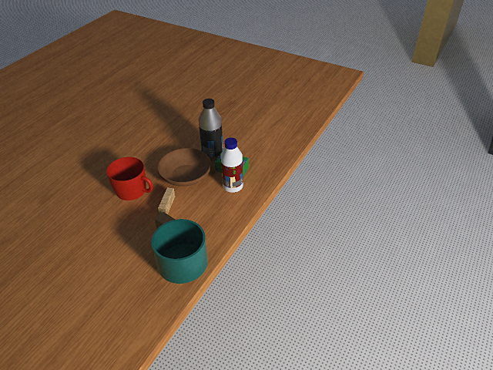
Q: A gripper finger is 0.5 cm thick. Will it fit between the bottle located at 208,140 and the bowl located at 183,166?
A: yes
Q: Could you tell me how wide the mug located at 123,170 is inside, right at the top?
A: 8.9 cm
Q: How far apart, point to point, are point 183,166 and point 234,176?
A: 17.9 cm
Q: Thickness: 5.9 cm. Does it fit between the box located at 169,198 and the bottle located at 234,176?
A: yes
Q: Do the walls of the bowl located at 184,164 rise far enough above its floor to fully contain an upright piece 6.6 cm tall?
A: no
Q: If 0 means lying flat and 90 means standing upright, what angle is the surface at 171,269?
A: 90 degrees
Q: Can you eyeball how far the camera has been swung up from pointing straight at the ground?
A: 47 degrees
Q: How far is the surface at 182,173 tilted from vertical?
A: 90 degrees
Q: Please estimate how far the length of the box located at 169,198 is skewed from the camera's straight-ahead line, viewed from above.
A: 11 degrees
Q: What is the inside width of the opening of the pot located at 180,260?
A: 10.3 cm
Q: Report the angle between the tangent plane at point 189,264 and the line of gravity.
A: 0 degrees
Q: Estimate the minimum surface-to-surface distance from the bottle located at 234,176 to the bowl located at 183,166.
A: 3.8 cm
